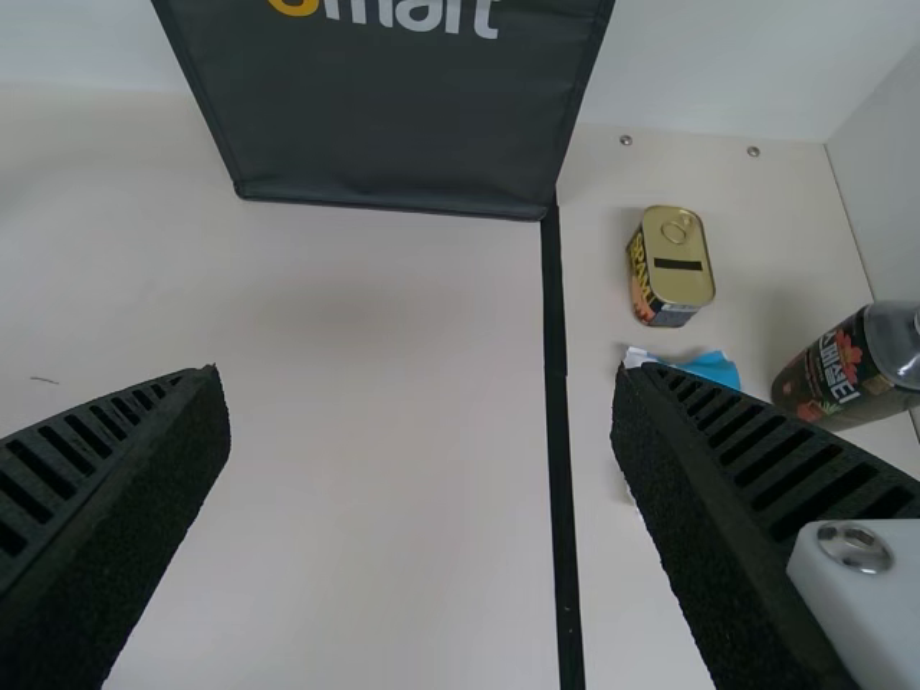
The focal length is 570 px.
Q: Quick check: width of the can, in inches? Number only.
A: 2.5
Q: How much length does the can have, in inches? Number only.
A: 4.2
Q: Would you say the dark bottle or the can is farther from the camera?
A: can
